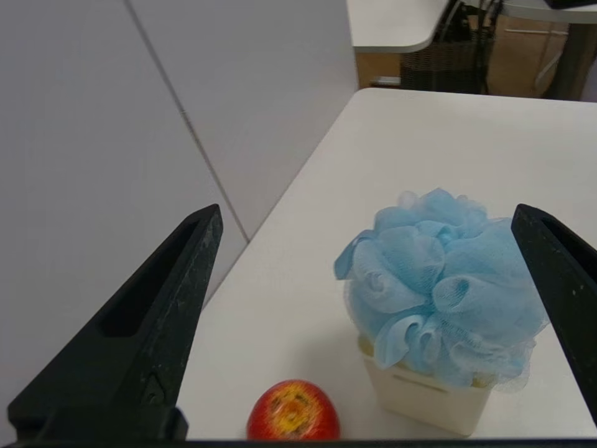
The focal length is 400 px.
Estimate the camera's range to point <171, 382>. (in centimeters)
Roughly 8.9 centimeters.
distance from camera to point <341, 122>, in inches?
Depth: 28.1 inches.
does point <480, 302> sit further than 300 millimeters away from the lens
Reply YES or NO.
NO.
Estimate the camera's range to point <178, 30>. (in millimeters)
Approximately 389 millimeters.
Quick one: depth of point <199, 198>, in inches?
Close to 18.1 inches.
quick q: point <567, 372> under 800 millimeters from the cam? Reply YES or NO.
YES.
